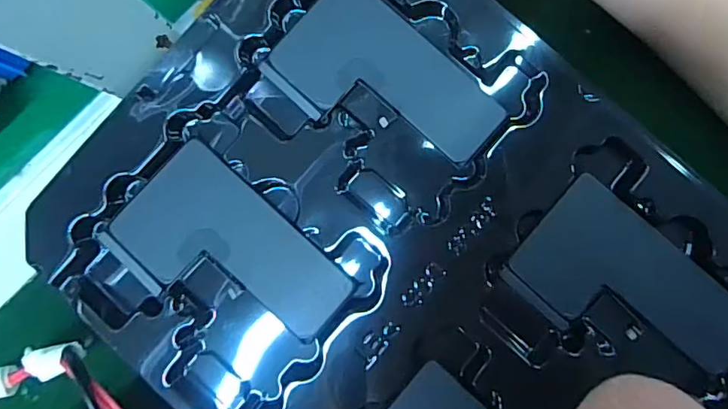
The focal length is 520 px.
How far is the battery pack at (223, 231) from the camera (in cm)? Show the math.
Edges: (147, 182), (316, 335)
True span ≈ 9.5 cm
Span in the image = √((316 − 147)² + (335 − 182)²) = 228 px
Distance = focal length × true span / span in the image = 520 × 9.5 / 228 = 21.7 cm
